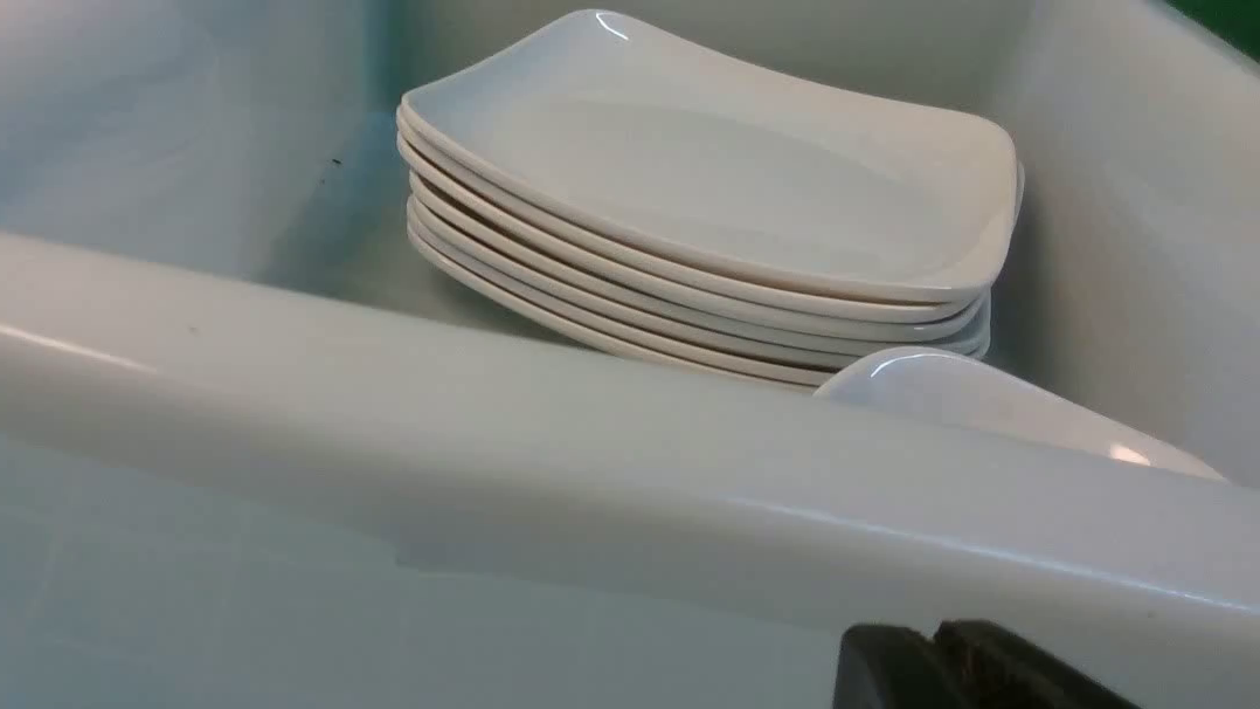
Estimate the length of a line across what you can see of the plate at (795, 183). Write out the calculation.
Actual size ~ 23.4 cm
Edges: (443, 78), (1008, 240)
Apparent size = sqrt((1008 - 443)**2 + (240 - 78)**2) = 588 px
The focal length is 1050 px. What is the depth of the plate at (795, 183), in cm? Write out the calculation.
Depth = focal length * actual size / apparent size = 1050 * 23.4 / 588 = 41.8 cm
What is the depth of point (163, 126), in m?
0.330
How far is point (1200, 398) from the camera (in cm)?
35.5
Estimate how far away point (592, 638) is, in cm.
18.1
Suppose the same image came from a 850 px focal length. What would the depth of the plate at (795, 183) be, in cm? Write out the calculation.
Depth = focal length * actual size / apparent size = 850 * 23.4 / 588 = 33.8 cm
